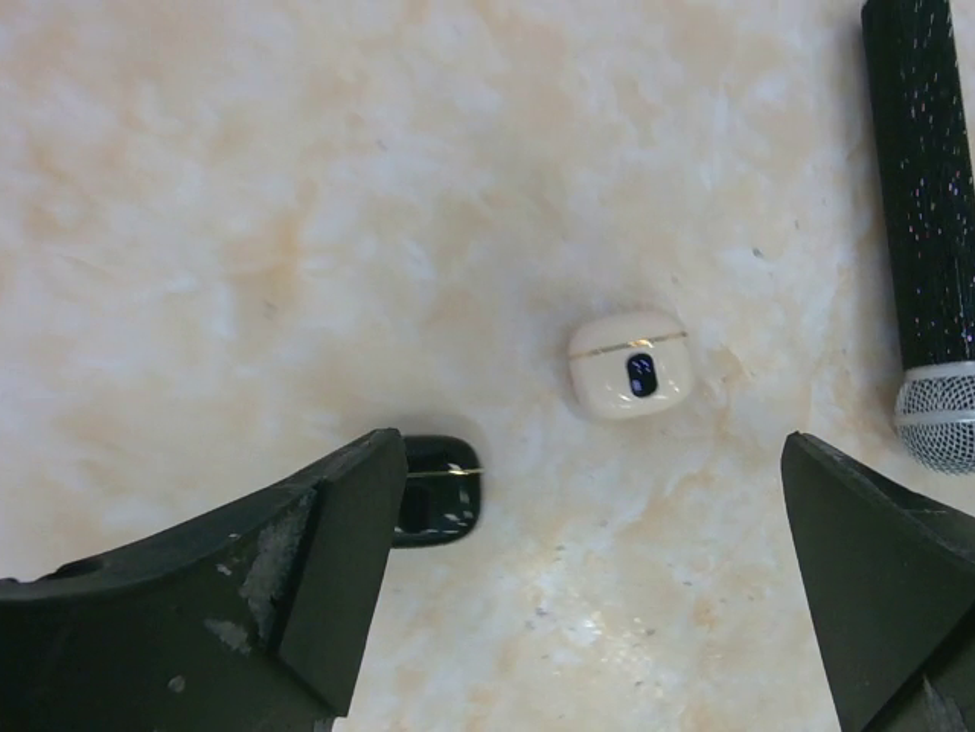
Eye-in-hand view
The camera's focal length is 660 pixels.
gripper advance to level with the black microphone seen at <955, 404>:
85 millimeters
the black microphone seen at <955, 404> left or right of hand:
Right
